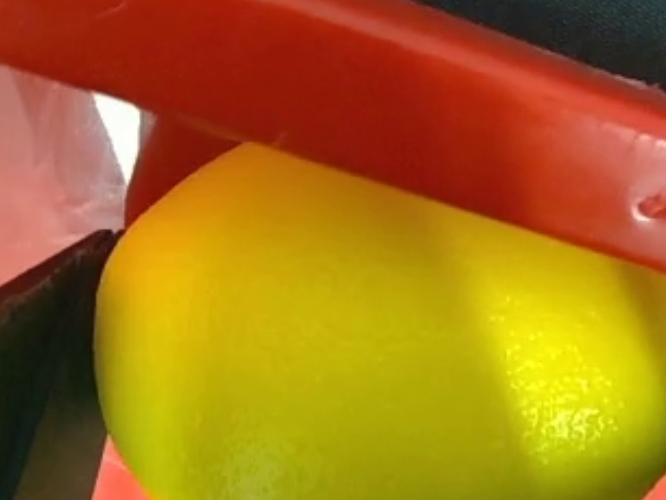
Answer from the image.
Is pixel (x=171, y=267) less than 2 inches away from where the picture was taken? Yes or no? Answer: no
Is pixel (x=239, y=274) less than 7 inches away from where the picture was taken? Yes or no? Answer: yes
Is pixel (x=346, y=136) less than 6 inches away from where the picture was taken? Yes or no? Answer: yes
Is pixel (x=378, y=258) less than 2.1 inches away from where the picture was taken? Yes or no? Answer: no
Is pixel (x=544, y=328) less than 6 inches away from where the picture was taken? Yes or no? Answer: yes
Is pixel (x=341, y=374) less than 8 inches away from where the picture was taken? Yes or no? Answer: yes
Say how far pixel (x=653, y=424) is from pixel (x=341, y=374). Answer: 1.4 inches
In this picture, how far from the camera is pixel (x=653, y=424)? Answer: 3.8 inches
